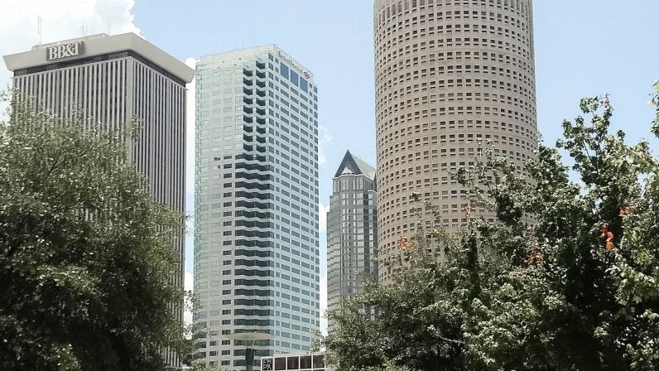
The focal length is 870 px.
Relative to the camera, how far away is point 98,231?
77.3 ft

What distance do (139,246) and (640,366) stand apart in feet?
45.1

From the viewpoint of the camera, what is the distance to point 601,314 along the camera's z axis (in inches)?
659

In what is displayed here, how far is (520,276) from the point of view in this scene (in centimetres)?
1831

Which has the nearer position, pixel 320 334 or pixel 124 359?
pixel 124 359

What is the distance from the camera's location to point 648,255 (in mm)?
14538

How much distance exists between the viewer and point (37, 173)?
23.2m

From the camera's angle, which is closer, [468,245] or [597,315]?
[597,315]

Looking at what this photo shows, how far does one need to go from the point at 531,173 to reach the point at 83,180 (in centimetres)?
1167

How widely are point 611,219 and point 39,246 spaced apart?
13327mm

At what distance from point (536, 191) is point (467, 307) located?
3.40 m

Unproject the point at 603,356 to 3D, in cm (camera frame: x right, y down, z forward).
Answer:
(546, 340, 1707)

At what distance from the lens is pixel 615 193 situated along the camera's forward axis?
18044 mm

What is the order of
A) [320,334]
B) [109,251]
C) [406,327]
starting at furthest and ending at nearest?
[320,334] → [406,327] → [109,251]

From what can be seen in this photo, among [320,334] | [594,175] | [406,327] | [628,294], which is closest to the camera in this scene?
[628,294]

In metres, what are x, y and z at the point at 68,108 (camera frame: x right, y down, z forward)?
(-8.13, -2.38, 27.78)

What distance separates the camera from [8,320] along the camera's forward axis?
814 inches

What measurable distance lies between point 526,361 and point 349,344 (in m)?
15.0

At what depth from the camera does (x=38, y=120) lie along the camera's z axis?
2501 centimetres

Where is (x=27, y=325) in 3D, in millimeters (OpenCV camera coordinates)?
(-7169, 3344, 21148)

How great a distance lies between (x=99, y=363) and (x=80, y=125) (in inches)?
271

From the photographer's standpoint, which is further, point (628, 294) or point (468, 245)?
point (468, 245)

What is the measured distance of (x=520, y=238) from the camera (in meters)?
20.1
